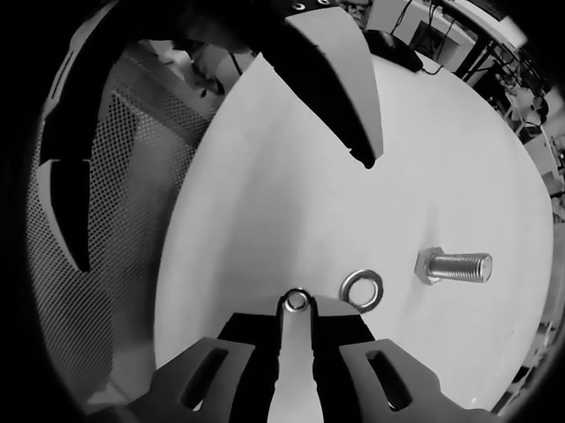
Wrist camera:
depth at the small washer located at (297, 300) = 12.6 centimeters
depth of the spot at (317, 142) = 14.8 centimeters
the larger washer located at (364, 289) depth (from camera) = 12.6 centimeters
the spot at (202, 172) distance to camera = 14.8 centimeters
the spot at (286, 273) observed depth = 13.1 centimeters
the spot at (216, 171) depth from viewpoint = 14.7 centimeters
